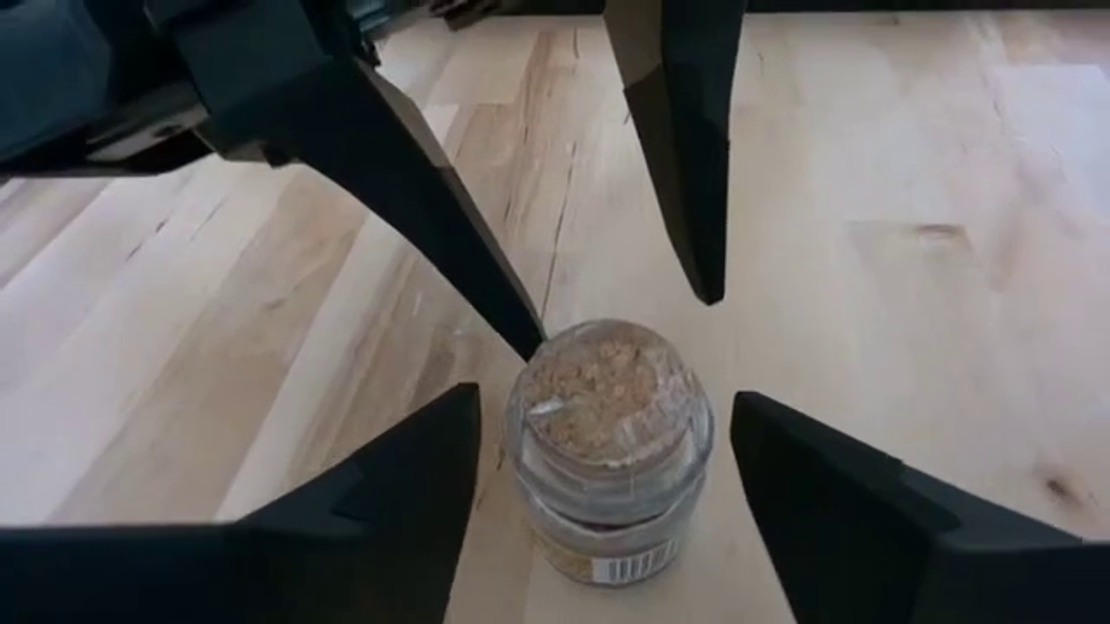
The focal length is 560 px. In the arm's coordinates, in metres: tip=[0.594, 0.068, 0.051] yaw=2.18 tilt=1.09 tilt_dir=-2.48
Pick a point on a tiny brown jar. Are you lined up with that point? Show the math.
Tiny brown jar: at (609, 446)
Spot straight below the gripper: (612, 412)
Error right in the picture ~ -0.001 m
Error up in the picture ~ -0.012 m
Picture right, in the arm's axes = (cos(yaw), sin(yaw)) = (cos(2.18), sin(2.18)) = (-0.572, 0.820)
Picture up, in the arm's axes = (-sin(yaw), cos(yaw)) = (-0.820, -0.572)
Move = error right * picture right + error up * picture up = -0.001 * (-0.572, 0.820) + (-0.012) * (-0.820, -0.572) = (0.010, 0.006) m
New position = tip + move = (0.594, 0.068) + (0.010, 0.006) = (0.604, 0.074) m
Length of the move = sqrt(0.010**2 + 0.006**2) = 0.012 m
Lined up (within 0.02 m)? 0.012 < 0.02, so yes
